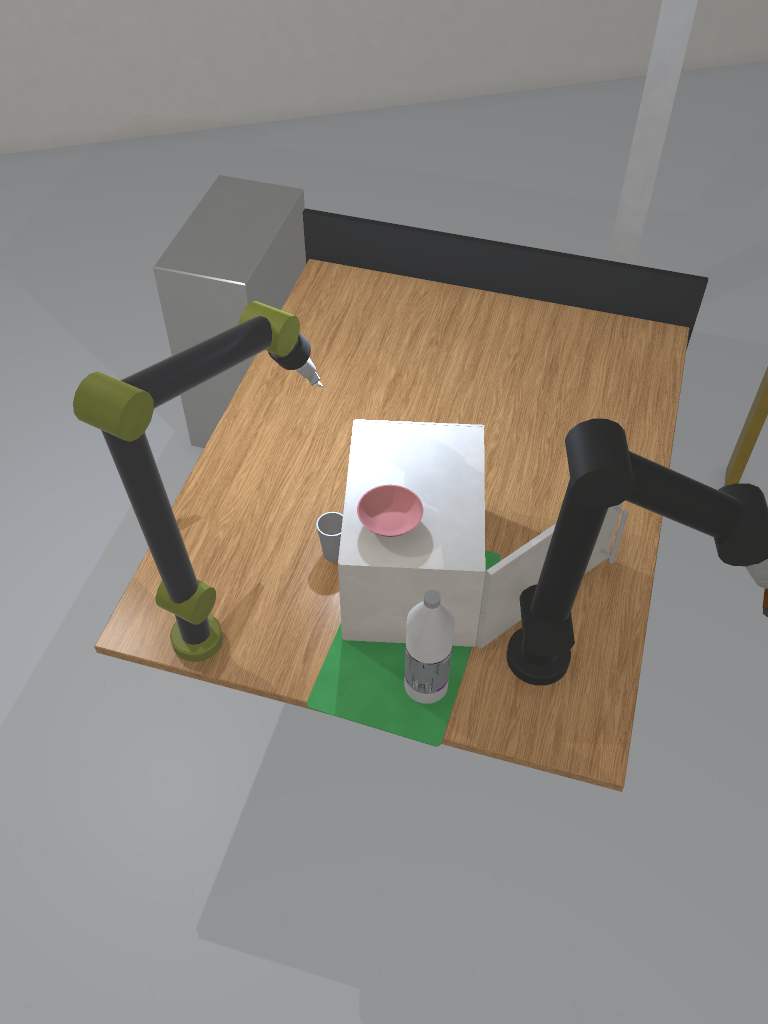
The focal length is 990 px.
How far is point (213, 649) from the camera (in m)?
2.03
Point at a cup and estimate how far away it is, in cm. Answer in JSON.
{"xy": [330, 534], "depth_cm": 219.7}
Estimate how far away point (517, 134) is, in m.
4.54
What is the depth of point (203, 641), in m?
2.02
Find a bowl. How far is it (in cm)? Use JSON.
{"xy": [390, 510], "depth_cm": 194.1}
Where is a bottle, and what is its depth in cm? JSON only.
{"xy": [428, 649], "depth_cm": 181.4}
